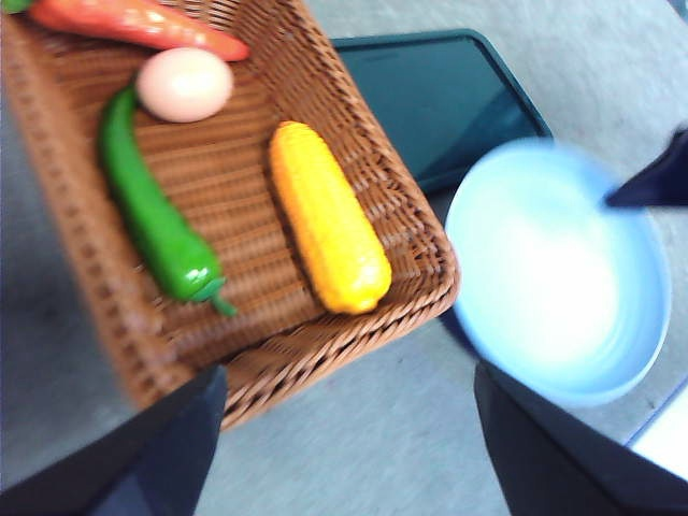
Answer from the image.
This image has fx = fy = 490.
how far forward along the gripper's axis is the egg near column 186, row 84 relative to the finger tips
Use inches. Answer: 8.5 in.
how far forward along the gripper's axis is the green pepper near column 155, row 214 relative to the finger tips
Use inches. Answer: 5.8 in.
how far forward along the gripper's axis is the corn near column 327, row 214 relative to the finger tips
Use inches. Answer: 7.1 in.
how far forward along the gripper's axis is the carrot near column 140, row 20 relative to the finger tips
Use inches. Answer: 9.0 in.
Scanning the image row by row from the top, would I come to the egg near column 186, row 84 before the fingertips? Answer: Yes.
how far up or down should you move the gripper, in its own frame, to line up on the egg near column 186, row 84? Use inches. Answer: 2.6 in up.
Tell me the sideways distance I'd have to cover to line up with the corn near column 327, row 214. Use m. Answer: 0.016 m left.
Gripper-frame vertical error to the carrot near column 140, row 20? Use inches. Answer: 4.0 in up.
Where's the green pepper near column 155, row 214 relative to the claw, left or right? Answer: Left.
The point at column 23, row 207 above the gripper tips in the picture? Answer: Yes.
